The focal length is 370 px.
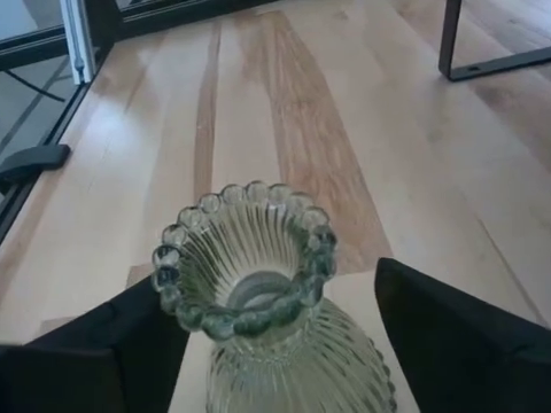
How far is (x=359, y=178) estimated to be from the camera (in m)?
0.215

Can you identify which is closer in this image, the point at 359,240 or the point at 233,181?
the point at 359,240

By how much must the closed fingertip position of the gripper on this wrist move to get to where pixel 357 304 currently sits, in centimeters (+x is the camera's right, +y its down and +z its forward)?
(3.1, 2.3, 5.2)

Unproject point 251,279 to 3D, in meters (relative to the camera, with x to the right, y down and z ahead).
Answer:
(-0.006, 0.018, 0.095)

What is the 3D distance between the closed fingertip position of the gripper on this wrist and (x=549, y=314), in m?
0.107

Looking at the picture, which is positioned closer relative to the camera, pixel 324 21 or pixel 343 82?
pixel 343 82

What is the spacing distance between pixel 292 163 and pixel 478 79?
143 mm

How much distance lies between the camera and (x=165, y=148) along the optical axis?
0.273 metres

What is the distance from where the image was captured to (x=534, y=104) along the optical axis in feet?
0.765

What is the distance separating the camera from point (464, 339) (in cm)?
6.9

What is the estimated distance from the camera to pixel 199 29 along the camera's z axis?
0.442 metres

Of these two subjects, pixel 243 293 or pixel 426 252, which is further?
pixel 426 252

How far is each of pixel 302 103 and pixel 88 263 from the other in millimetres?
182

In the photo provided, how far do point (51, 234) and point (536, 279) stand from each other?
256mm

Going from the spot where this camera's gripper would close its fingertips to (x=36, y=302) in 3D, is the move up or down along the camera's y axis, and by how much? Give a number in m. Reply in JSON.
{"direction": "down", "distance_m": 0.032}

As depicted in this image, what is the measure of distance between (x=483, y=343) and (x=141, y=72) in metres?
0.399

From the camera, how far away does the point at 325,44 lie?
346mm

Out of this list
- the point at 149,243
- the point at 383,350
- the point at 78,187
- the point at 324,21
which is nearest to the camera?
the point at 383,350

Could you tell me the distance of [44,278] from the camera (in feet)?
0.662

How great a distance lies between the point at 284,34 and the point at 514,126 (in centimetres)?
24.0

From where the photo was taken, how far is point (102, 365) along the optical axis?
0.052m

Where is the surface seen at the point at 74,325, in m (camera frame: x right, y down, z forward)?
(-0.036, 0.021, 0.065)

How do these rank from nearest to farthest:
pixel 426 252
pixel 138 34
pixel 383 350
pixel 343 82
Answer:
pixel 383 350, pixel 426 252, pixel 343 82, pixel 138 34

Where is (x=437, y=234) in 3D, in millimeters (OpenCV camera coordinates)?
(75, 13, 180)

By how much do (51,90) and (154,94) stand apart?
0.158 metres

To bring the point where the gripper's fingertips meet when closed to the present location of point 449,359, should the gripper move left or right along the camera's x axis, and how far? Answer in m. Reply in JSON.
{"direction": "right", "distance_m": 0.029}

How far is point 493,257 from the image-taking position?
167 millimetres
